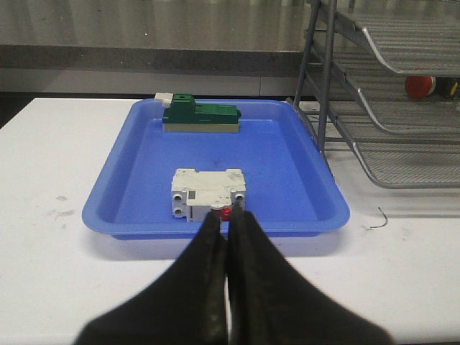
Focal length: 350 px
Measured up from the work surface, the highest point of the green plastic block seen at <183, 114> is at 2.0 in.
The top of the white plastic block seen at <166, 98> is 2.0 in above the work surface.
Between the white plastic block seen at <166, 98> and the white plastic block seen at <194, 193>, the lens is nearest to the white plastic block seen at <194, 193>.
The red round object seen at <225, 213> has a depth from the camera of 13.5 in.
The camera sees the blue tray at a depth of 16.7 in.
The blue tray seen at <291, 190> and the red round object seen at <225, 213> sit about 4.5 in from each other.
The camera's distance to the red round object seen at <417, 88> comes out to 17.5 in.
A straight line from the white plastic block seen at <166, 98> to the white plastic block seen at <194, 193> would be 9.0 in long.
